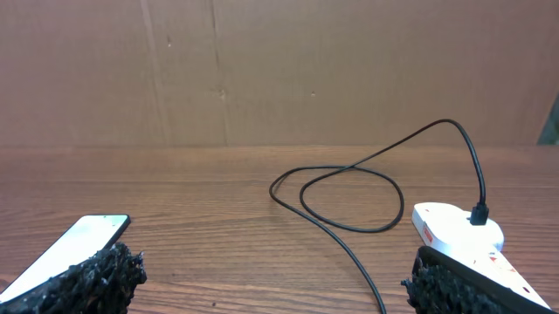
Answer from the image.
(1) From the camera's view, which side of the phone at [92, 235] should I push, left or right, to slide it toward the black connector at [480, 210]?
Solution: left
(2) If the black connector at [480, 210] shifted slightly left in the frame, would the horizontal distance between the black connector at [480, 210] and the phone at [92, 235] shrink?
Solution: yes
